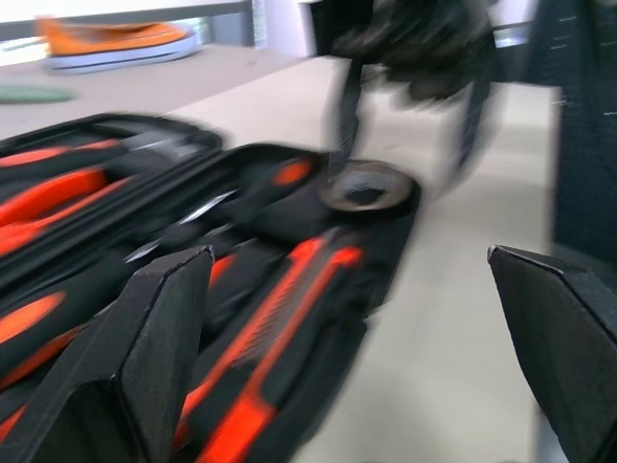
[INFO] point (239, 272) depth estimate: 7 inches
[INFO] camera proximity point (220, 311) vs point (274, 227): point (220, 311)
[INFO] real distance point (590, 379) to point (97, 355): 3 inches
